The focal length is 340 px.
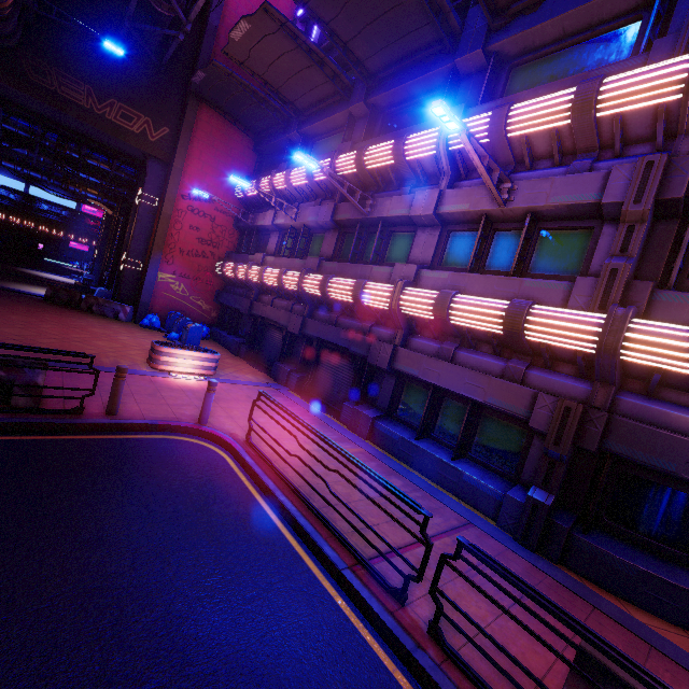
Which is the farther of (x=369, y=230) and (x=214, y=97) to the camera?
(x=214, y=97)

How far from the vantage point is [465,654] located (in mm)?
3959

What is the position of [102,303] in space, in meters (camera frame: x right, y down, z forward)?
(-12.99, -2.23, 18.52)

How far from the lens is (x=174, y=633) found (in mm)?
3463

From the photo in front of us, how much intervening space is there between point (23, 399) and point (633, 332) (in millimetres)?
11141

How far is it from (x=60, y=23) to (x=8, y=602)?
2402 cm

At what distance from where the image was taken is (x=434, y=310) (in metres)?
8.77

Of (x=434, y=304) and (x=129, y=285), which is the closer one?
(x=434, y=304)

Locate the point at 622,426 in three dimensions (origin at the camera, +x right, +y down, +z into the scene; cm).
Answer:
(499, 148, 618)

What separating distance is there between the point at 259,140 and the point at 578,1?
16.7 meters

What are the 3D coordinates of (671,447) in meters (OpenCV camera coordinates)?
(5.49, 1.73, 5.79)

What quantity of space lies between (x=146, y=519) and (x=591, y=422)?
7.61 metres

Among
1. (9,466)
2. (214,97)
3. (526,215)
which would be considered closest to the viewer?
(9,466)

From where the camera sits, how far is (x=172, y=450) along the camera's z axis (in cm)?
700

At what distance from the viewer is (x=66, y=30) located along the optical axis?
53.6 feet

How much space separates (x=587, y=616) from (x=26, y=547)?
25.1 ft

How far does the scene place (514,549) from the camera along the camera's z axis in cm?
652

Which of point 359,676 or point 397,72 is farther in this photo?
point 397,72

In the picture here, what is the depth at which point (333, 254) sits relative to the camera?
14.2 metres

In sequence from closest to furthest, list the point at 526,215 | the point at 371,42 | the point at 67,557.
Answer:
the point at 67,557 → the point at 526,215 → the point at 371,42

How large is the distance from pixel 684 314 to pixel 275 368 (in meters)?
12.9

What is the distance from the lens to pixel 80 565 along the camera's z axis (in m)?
3.90

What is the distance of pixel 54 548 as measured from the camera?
4023 millimetres
